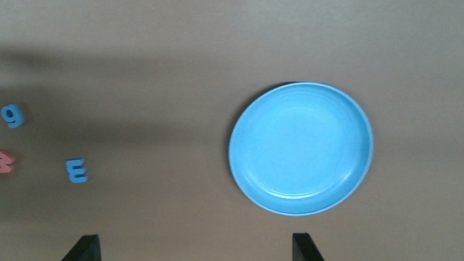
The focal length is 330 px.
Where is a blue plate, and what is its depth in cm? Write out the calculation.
Pixel: (302, 150)
Edge pixels: (229, 149), (372, 149)
Size in pixels = 372 - 229 = 143 px
True size: about 19.7 cm
Depth = focal length * true size / size in pixels = 330 * 19.7 / 143 = 45.5 cm
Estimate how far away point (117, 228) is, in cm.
51.1
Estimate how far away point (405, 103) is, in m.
0.45
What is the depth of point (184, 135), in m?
0.47
